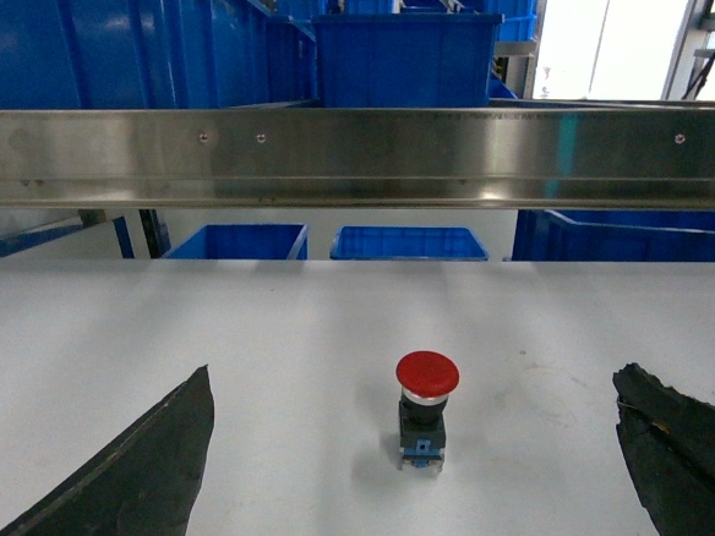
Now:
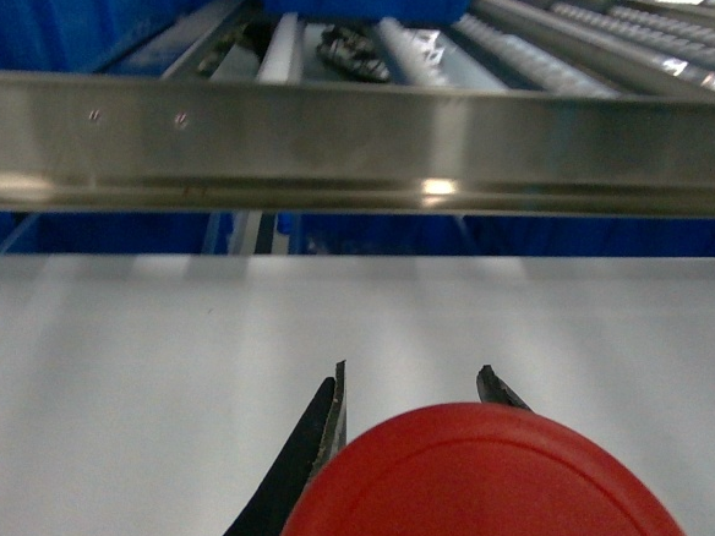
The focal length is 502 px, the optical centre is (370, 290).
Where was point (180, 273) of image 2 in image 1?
[250, 269]
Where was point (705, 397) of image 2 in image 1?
[701, 350]
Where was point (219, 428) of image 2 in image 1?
[275, 357]
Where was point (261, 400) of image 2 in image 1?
[309, 342]
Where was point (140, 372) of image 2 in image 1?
[216, 324]
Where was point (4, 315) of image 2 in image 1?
[118, 292]
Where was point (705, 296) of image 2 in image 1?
[705, 287]
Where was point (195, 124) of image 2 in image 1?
[271, 140]
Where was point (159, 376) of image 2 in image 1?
[231, 327]
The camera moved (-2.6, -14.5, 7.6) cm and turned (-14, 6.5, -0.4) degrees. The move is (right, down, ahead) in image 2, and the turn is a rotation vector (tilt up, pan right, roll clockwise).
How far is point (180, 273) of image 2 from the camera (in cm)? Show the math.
Same point in image 1: (250, 269)
Lens distortion: small
With the camera's turn undone = (250, 269) rotated by (14, -6.5, 0.4) degrees = (182, 138)
Shift in y = 138 − 273 = -135 px
Pixels from centre = 138 − 290 = -152 px
Depth = (focal length × move down − pixels from centre × move ahead) / shift = (502 × (-14.5) − (-152) × 7.6) / (-135) = (-7279 − (-1155.2)) / (-135) = -6123.8 / (-135) = 45.4 cm
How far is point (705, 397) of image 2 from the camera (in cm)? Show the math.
Same point in image 1: (701, 350)
Lens distortion: small
With the camera's turn undone = (701, 350) rotated by (14, -6.5, 0.4) degrees = (625, 229)
Shift in y = 229 − 397 = -168 px
Pixels from centre = 229 − 290 = -61 px
Depth = (focal length × move down − pixels from centre × move ahead) / shift = (502 × (-14.5) − (-61) × 7.6) / (-168) = (-7279 − (-463.6)) / (-168) = -6815.4 / (-168) = 40.6 cm
